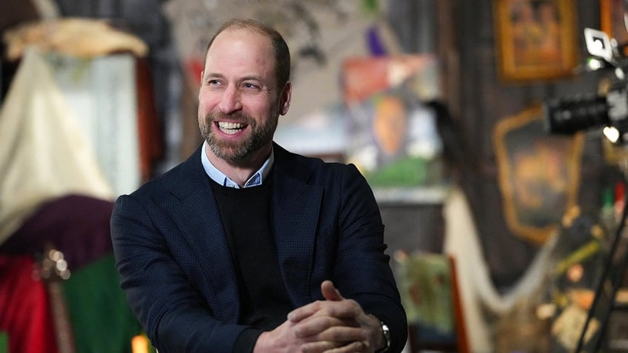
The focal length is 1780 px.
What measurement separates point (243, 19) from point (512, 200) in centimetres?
752

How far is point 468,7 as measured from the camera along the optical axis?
11.2 metres

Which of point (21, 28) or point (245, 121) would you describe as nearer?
point (245, 121)

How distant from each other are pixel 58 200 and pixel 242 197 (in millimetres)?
6946

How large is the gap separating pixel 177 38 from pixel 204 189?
8.26 m

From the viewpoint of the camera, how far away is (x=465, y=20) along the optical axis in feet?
36.8

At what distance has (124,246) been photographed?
3.44m

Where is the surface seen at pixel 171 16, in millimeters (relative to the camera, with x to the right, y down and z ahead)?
(-933, -1047, 11633)

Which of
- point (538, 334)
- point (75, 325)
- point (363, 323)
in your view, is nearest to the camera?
point (363, 323)

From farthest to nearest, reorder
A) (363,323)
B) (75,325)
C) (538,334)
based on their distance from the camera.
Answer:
(538,334) → (75,325) → (363,323)

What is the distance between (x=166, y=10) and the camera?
11.7 metres

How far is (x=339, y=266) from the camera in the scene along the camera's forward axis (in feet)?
11.6

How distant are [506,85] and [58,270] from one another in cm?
387

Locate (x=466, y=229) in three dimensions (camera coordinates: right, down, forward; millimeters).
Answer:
(935, 322, 10867)

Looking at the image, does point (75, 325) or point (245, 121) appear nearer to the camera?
point (245, 121)

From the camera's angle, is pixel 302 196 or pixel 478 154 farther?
pixel 478 154

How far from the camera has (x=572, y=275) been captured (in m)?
9.06

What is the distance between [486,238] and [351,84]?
51.5 inches

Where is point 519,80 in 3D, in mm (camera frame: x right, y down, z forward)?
(1268, -594, 10969)

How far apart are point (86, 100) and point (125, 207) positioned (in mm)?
8187

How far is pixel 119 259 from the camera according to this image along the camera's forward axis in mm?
3465

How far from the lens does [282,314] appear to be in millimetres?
3412

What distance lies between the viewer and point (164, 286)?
331cm
